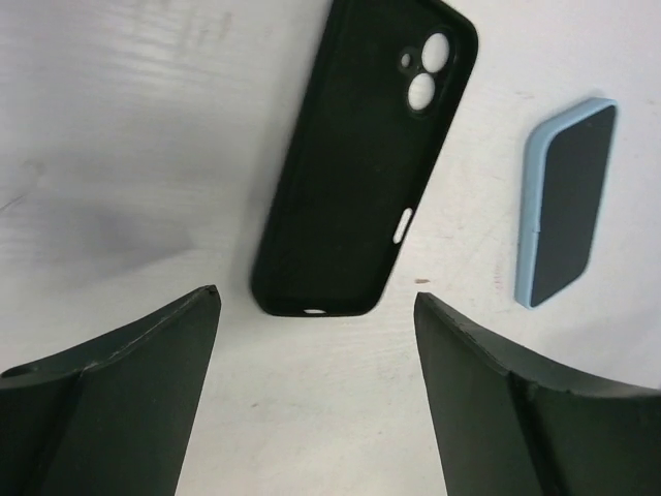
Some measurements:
**How far should the hand move laterally to line up with the black case seen at [364, 152], in cm? Round it. Reply in plain English.**
I'd say 2 centimetres right.

**Give the along-axis distance from the fingertip plane to the black case seen at [364, 152]. Give it in cm. Round it. Reply in plain English.**
Close to 7 centimetres.

